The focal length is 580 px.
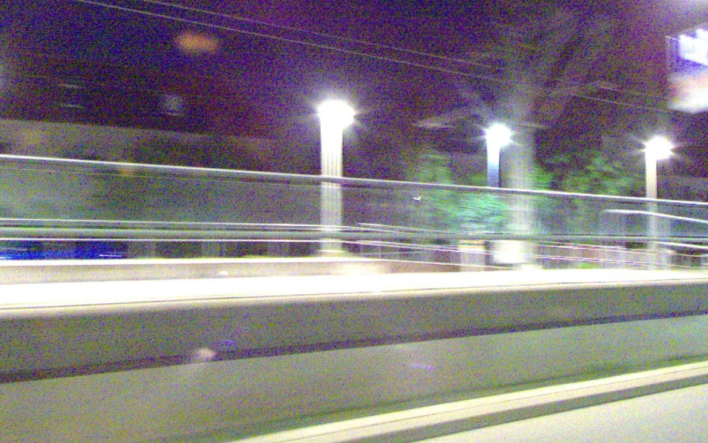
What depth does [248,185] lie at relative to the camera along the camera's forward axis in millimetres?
20934

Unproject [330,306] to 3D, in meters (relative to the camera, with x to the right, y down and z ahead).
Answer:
(-0.17, 0.62, 4.45)

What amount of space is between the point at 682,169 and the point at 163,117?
3871 centimetres

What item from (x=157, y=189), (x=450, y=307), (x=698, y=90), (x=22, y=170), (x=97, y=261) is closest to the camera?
(x=450, y=307)

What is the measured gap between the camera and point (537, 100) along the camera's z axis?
27.7 meters

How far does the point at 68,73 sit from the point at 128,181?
9366mm

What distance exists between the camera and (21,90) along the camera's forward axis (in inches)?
1023

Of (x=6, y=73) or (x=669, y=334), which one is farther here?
(x=6, y=73)

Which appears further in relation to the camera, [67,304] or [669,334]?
[669,334]

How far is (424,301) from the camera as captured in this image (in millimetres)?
4844

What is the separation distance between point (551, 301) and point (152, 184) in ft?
56.5

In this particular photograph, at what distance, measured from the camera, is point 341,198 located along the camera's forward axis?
3143 centimetres

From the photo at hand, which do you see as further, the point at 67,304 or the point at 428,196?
the point at 428,196

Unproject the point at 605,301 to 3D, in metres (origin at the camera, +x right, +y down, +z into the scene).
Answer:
(2.63, 0.80, 5.99)

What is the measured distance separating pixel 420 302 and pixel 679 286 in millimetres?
3664

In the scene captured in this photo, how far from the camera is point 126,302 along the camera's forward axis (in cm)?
372

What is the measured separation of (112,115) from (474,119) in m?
21.2

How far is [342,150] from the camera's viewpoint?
40.6 metres

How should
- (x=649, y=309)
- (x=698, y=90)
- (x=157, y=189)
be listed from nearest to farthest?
1. (x=649, y=309)
2. (x=698, y=90)
3. (x=157, y=189)

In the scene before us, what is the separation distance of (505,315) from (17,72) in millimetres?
28358

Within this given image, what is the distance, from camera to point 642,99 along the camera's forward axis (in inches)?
1055

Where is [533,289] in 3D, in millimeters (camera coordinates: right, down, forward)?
(1717, 621, 5498)

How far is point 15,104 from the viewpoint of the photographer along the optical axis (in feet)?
82.4
